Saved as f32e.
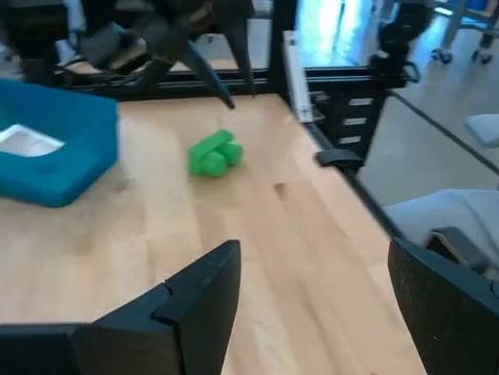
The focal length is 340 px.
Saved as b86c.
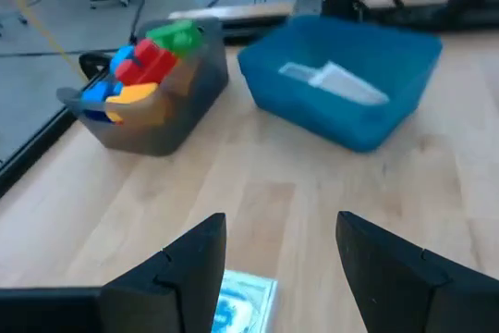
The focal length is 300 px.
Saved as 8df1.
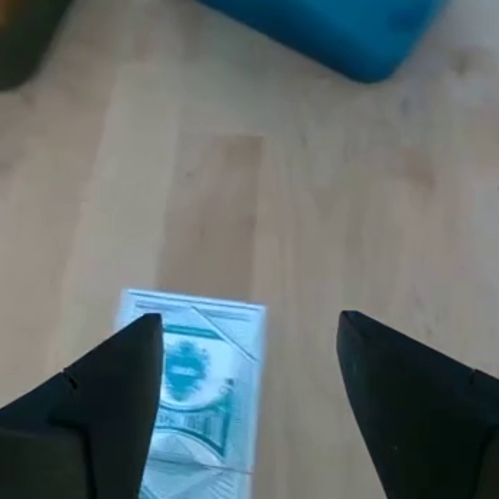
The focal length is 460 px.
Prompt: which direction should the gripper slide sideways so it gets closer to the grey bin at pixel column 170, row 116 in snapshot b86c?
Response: Left.

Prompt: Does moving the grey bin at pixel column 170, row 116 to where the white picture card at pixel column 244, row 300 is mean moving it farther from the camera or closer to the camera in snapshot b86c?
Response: Closer.

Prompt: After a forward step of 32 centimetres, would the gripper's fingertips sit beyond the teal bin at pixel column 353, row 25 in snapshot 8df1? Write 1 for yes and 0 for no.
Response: 1

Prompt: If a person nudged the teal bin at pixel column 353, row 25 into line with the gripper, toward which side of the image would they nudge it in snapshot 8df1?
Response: Left.

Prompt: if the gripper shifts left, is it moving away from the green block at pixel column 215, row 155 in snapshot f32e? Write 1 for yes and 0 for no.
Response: 0

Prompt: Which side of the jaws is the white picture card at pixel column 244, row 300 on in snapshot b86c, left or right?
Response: Left.

